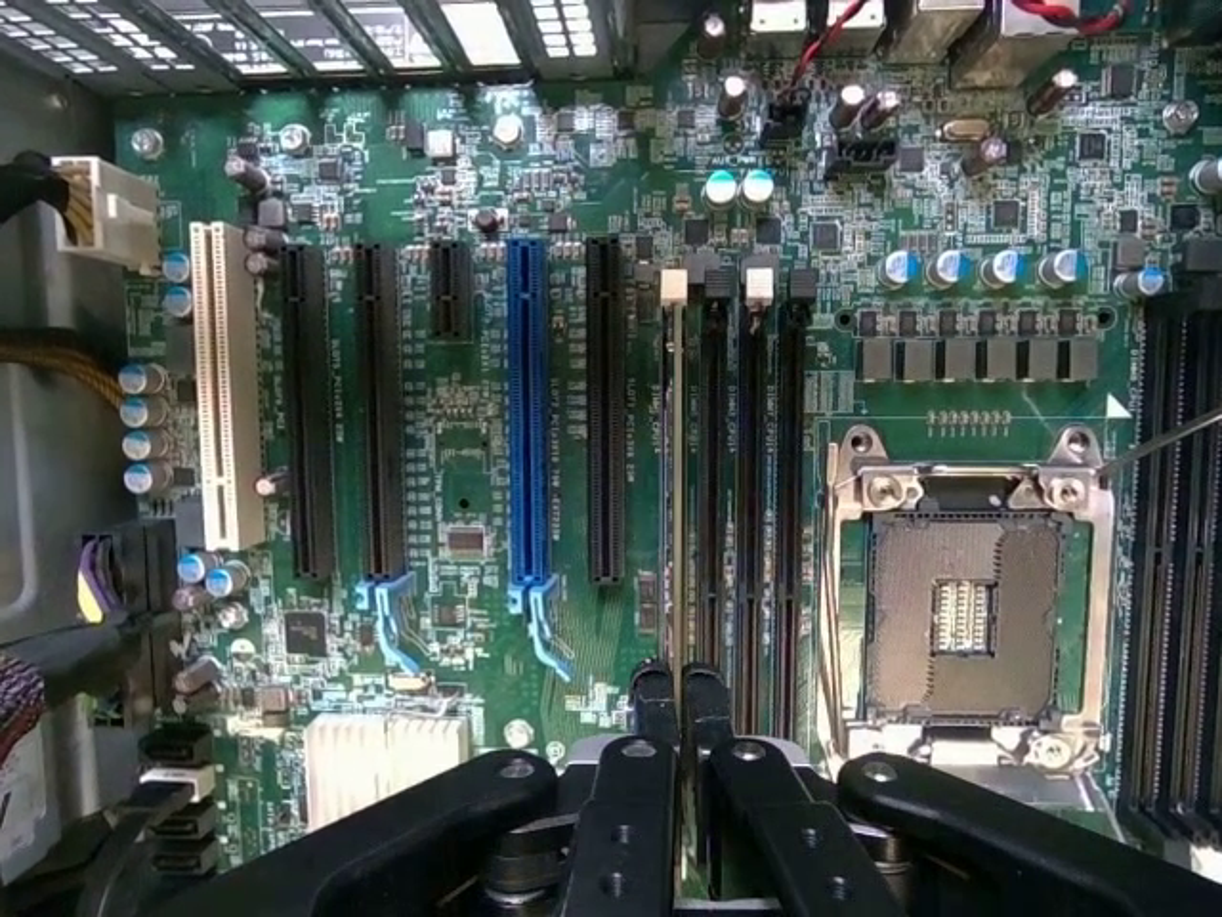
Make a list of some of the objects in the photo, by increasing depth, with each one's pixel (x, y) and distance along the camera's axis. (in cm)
white power connector: [125, 214], 19.0 cm
white expansion slot: [224, 293], 19.2 cm
black memory slot: [791, 339], 19.5 cm
black memory slot: [751, 342], 19.6 cm
green computer motherboard: [764, 362], 19.8 cm
black expansion slot: [606, 327], 19.8 cm
black expansion slot: [451, 283], 19.9 cm
black memory slot: [713, 398], 19.9 cm
blue expansion slot: [531, 577], 20.0 cm
black expansion slot: [1171, 772], 20.1 cm
black memory slot: [377, 304], 20.1 cm
black expansion slot: [306, 341], 20.3 cm

